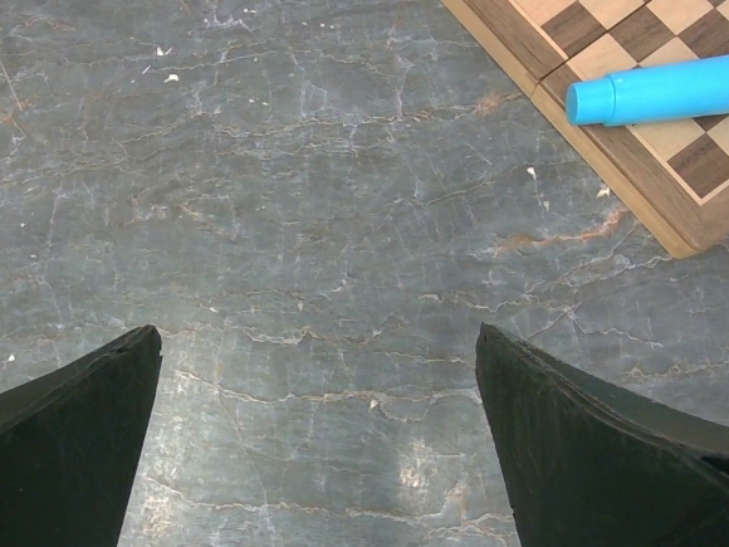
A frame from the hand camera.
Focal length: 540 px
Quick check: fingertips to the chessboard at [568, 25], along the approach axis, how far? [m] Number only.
0.266
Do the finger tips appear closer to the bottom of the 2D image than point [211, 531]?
no
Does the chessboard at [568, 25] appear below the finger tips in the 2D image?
no
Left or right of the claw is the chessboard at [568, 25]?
right
